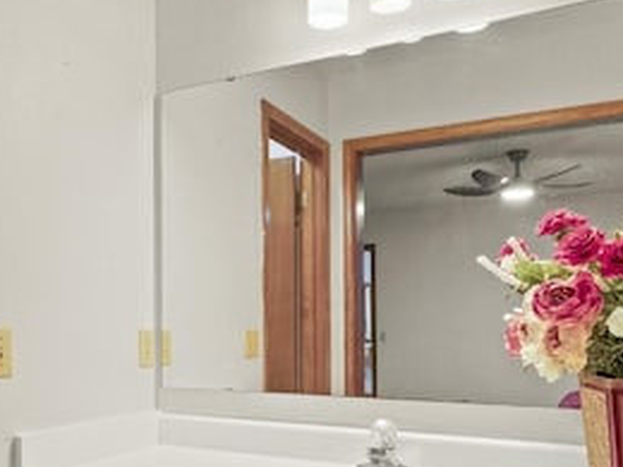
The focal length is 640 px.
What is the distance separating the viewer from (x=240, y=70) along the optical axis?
204cm

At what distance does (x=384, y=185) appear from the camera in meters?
1.83

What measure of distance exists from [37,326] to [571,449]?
132 centimetres

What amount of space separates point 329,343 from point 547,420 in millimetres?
591

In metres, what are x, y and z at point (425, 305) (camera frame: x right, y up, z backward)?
(0.29, -0.20, -1.74)

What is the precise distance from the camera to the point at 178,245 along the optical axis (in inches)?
79.9

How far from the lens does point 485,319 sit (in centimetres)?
167

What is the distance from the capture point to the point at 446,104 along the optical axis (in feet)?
5.94

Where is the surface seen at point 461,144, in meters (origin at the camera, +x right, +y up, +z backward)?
(0.38, 0.22, -1.78)

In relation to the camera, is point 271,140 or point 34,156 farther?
point 271,140

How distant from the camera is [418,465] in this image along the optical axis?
1.60 m

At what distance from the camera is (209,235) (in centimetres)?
201

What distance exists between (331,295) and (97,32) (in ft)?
3.33

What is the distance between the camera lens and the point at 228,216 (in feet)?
6.59

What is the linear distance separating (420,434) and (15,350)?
3.44 ft

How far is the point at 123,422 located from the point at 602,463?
1.22 metres

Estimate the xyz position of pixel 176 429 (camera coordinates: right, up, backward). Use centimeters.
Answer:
(-43, -62, -189)

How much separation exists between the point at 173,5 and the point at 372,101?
0.76 m

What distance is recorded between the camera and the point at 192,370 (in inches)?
76.9

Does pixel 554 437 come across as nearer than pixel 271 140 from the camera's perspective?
Yes
